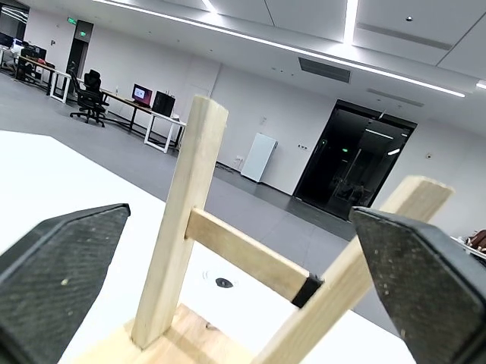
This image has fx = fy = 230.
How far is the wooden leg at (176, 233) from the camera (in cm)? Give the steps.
Real size ≈ 21.3 cm
Edges: (147, 346), (212, 101)
Apparent size = √((212 - 147)² + (346 - 101)²) = 253 px
Depth = focal length × real size / apparent size = 230 × 21.3 / 253 = 19.4 cm
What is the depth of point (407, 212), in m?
0.14
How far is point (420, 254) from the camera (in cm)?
5.8
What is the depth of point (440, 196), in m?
0.13
